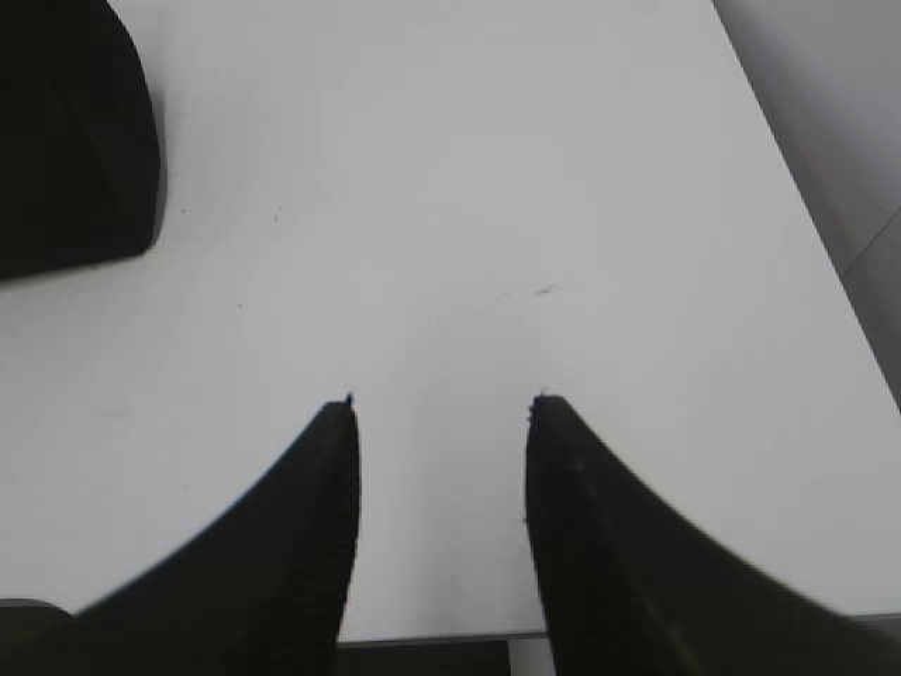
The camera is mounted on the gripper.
(1) Gripper needs to go left or right to reach the black fabric at (79, 148)?
Solution: left
(2) Give the along-axis distance from the fingertip plane to the black fabric at (79, 148). Roughly is fine.
Solution: ~26 centimetres
